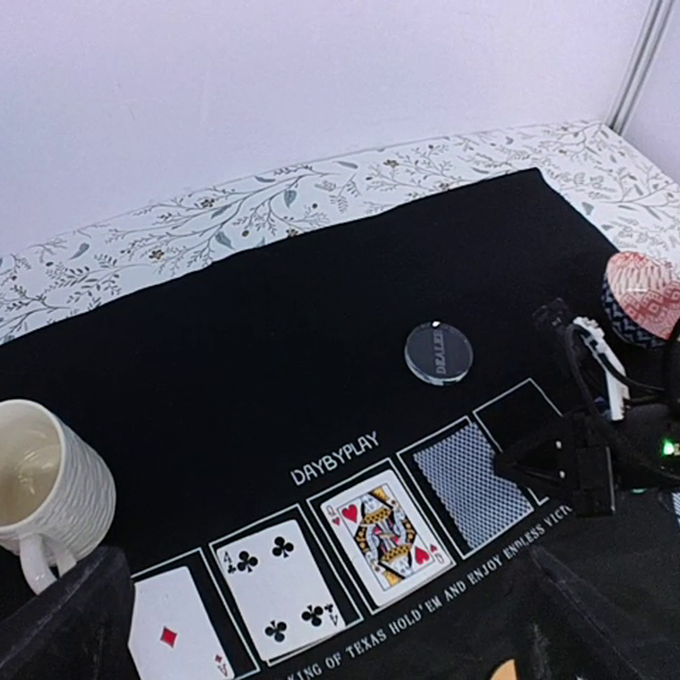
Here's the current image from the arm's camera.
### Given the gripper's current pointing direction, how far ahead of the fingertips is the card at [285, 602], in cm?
12.0 centimetres

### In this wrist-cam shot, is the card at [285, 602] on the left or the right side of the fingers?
left

